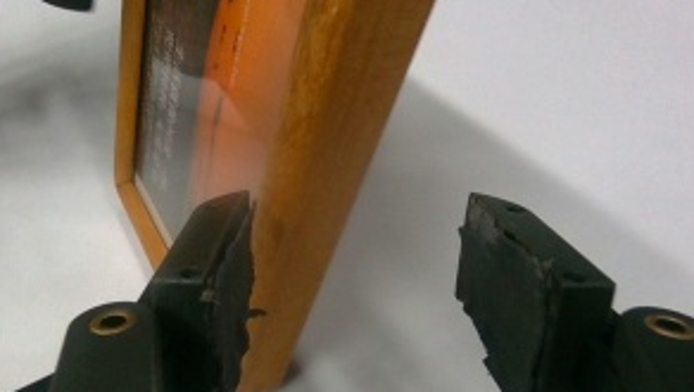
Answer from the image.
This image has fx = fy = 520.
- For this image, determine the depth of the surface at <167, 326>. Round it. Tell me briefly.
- It's 7 cm away.
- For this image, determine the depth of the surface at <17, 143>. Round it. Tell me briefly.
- It's 27 cm away.
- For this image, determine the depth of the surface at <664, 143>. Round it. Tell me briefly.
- It's 23 cm away.
